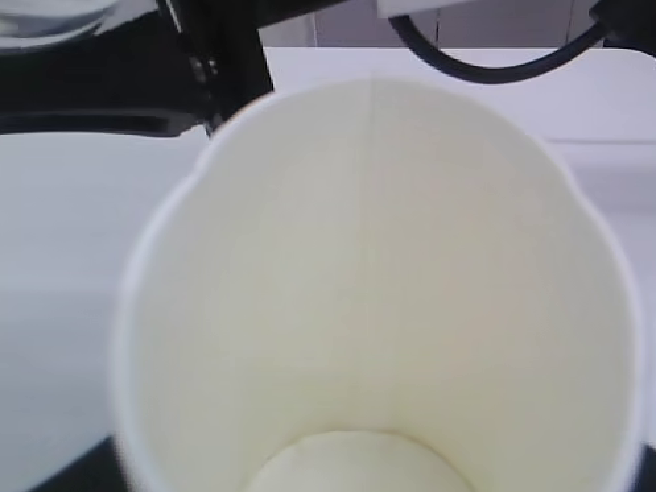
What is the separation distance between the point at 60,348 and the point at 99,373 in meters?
0.025

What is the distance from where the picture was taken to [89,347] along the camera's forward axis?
0.266m

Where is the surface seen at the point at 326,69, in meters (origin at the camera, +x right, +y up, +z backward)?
(-0.001, 0.140, -0.508)

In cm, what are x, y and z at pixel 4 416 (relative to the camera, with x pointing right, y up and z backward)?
(-11.5, -6.0, -24.1)

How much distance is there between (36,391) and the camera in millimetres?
250

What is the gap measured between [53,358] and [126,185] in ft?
0.431

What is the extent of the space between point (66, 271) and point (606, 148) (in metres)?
0.295

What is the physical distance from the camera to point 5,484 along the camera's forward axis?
0.716 feet

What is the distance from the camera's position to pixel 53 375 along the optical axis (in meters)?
0.255

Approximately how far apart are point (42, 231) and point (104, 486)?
0.288m

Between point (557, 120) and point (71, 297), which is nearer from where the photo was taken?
point (71, 297)

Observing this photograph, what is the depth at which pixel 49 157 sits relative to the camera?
1.316 ft

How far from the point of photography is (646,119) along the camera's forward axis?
397 millimetres

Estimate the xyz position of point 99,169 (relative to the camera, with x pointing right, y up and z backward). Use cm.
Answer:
(-13.3, 4.5, -38.5)

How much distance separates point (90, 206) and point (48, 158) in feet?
0.230

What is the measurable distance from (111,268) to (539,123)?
0.264 m

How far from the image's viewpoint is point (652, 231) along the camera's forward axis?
30.2 centimetres

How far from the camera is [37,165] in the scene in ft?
1.294

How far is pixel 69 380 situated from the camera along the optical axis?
0.253m
